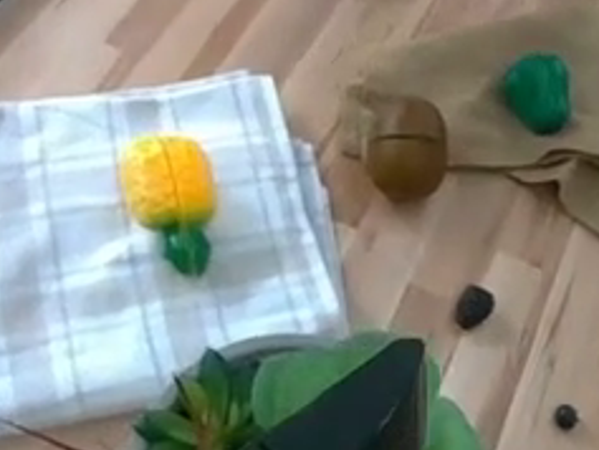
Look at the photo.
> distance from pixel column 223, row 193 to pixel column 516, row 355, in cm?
20.5 centimeters
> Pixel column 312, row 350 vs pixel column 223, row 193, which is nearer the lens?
Pixel column 312, row 350
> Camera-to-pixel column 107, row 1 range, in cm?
60.6 centimeters
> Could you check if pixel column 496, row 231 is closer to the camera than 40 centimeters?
No
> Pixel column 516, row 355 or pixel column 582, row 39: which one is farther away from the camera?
Pixel column 582, row 39
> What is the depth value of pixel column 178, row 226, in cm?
47.8 centimeters
